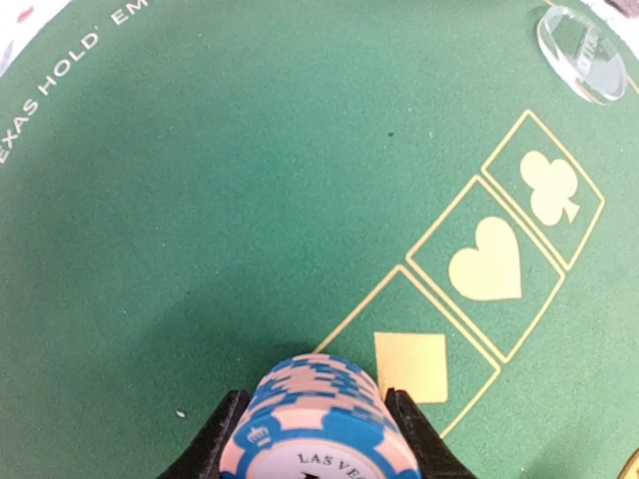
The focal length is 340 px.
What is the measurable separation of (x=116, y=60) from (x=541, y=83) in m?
0.19

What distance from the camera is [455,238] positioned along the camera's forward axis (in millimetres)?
109

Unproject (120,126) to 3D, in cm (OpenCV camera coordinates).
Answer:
(-7.6, -4.2, 11.2)

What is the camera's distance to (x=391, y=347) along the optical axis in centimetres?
10.3

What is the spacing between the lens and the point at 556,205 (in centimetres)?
11.3

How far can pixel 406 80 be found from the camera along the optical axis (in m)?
0.12

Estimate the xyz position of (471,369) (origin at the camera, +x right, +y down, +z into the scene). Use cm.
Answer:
(5.3, 4.6, 10.2)

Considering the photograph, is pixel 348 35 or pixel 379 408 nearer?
pixel 379 408

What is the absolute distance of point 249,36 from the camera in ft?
0.39

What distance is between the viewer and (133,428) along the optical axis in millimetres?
95

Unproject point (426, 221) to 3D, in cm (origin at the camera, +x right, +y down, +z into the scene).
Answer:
(3.7, -0.5, 11.0)

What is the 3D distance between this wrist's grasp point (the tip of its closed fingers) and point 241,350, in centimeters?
3.0

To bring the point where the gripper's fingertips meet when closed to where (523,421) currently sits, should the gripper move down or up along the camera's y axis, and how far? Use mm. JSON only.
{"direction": "down", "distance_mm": 19}

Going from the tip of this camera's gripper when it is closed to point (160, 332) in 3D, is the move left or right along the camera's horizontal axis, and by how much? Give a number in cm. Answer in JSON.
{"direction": "left", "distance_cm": 5.2}

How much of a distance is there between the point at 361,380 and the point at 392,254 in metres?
0.04

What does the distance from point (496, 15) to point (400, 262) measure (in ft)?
0.44

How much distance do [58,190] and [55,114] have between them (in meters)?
0.04

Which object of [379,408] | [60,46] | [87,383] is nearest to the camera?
[379,408]

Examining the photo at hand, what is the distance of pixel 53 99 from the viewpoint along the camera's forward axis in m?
0.11

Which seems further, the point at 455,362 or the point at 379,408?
the point at 455,362

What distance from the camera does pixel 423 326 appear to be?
0.10 meters

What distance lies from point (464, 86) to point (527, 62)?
0.145 feet

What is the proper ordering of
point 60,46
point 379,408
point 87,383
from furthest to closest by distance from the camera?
point 60,46 > point 87,383 > point 379,408

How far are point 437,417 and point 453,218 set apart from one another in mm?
69

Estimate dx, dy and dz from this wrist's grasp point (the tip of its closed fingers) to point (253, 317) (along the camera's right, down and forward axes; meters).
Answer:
(-0.020, -0.026, 0.010)

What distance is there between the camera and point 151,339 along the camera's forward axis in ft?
0.33
